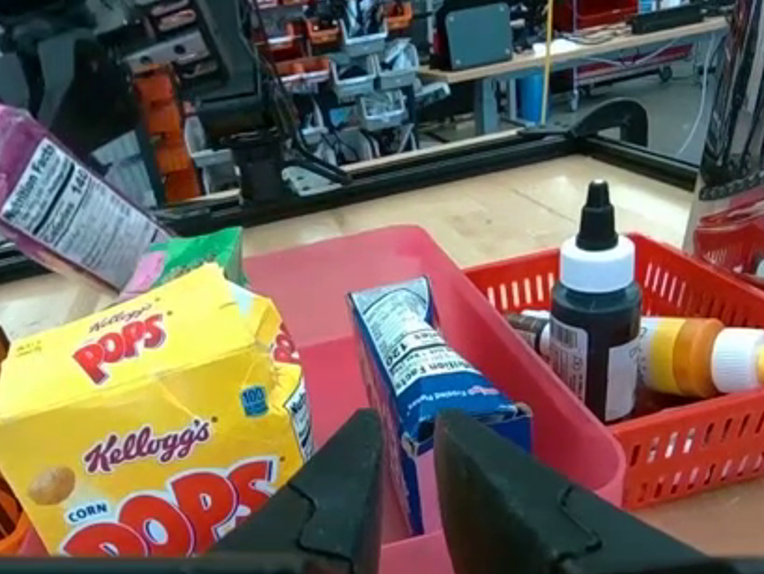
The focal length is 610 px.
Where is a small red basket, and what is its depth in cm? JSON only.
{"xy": [723, 440], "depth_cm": 22.1}
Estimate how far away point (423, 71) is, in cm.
204.7
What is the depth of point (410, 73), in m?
2.050
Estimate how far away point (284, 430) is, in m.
0.145
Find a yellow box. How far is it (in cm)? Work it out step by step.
Location: (150, 421)
Edge pixels: (11, 485), (301, 369)
Apparent size = sqrt((301 - 11)**2 + (485 - 369)**2) = 312 px
True size ~ 7.1 cm
Depth = focal length * true size / apparent size = 610 * 7.1 / 312 = 13.9 cm
